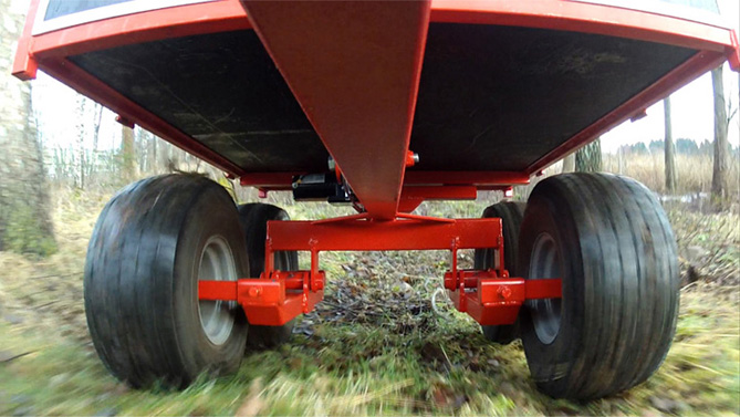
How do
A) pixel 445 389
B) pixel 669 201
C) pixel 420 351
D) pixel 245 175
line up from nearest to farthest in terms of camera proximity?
1. pixel 445 389
2. pixel 420 351
3. pixel 245 175
4. pixel 669 201

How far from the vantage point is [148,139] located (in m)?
14.0

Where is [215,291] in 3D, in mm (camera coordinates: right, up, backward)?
(-778, -417, -2201)

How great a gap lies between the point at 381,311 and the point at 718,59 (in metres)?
3.55

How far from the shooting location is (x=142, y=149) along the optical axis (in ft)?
44.9

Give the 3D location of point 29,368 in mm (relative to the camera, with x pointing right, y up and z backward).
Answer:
(-1624, -765, -2090)

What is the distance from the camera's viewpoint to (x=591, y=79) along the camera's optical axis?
1778 mm

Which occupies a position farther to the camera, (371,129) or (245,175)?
(245,175)

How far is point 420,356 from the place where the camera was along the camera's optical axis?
2.82 metres

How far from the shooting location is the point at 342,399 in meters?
1.88

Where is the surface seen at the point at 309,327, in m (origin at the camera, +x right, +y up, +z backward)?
(-0.52, -1.02, -3.76)

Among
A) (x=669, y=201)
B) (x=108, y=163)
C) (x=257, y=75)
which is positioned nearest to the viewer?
(x=257, y=75)

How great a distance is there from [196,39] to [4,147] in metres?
3.66

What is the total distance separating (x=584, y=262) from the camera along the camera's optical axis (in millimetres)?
1940

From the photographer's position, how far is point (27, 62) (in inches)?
53.6

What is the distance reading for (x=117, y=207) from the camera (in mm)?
2061

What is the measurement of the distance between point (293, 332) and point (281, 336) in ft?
1.50

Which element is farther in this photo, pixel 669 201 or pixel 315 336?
pixel 669 201

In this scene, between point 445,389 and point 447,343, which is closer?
point 445,389

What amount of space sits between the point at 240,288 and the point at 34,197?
315 centimetres

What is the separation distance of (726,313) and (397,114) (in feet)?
13.1

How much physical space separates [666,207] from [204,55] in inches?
311

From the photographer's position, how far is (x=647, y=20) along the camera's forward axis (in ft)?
3.96
